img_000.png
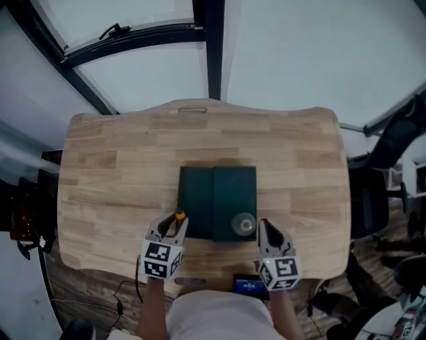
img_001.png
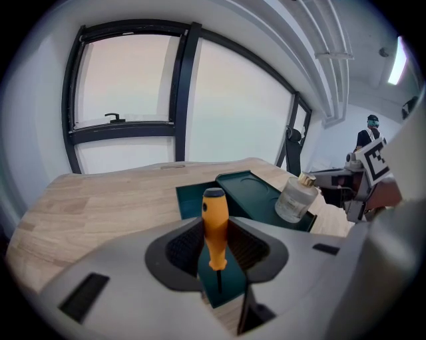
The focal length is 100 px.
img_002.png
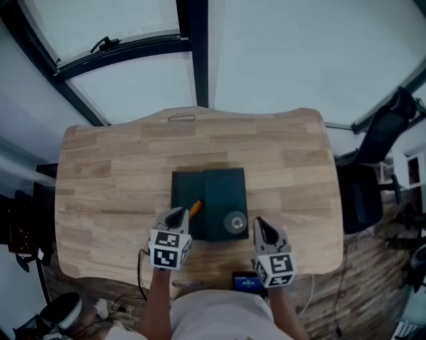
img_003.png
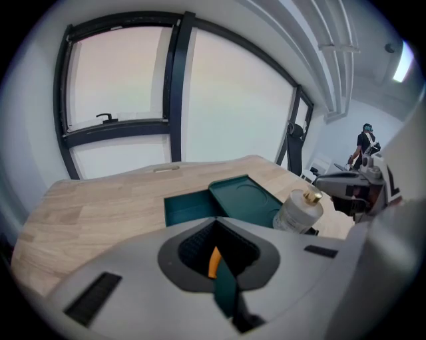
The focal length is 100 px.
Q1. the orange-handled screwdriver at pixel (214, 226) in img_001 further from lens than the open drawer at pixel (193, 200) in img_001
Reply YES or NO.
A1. NO.

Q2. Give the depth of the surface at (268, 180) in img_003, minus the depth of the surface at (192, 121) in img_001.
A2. -31.4 cm.

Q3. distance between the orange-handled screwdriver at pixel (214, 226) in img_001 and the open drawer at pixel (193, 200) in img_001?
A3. 17.8 cm.

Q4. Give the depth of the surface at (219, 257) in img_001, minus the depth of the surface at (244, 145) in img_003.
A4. -100.7 cm.

